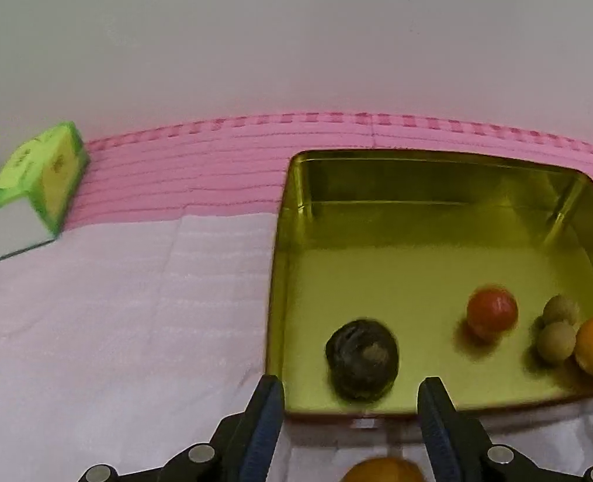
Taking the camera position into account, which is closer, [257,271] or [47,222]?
[257,271]

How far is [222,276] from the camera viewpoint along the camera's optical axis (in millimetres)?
231

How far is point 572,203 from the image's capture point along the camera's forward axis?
0.227 metres

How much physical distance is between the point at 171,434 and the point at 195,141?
280 mm

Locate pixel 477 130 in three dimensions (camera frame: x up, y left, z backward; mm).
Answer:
(123, -184, -332)

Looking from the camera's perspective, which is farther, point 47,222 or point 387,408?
point 47,222

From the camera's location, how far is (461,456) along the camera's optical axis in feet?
0.214

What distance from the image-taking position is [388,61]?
0.315 metres

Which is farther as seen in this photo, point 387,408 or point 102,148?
point 102,148

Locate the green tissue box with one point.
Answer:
(32, 181)

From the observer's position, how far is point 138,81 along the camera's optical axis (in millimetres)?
347

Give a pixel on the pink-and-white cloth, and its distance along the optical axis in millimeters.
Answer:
[85,315], 220 millimeters

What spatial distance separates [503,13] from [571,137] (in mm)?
175

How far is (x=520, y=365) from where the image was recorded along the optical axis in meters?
0.165

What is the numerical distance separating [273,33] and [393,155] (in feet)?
0.613

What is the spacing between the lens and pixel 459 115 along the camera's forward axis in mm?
341

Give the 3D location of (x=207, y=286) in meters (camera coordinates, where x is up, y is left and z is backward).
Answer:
(-0.028, 0.058, -0.226)

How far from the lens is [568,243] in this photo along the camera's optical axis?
0.225 meters

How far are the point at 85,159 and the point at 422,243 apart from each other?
1.199 feet
